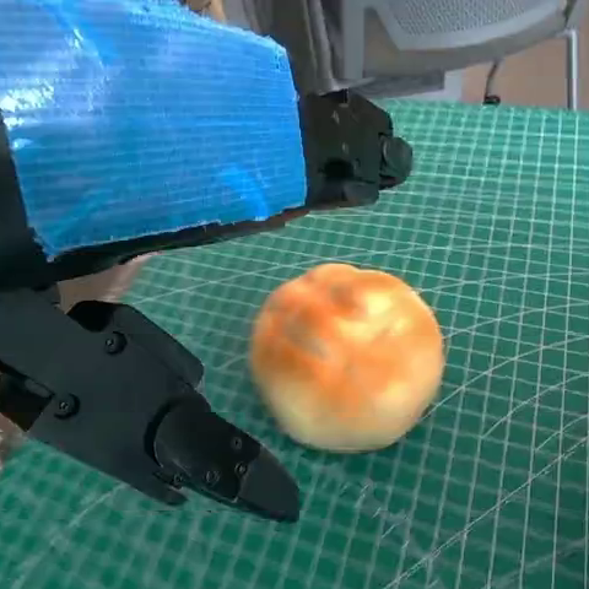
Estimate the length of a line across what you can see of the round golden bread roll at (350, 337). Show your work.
Physical size ≈ 7.1 cm
Edge pixels: (327, 451), (364, 269)
Size in the image = √((364 − 327)² + (451 − 269)²) = 186 px
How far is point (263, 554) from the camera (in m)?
0.17
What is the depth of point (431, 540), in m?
0.17
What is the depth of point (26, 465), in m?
0.21
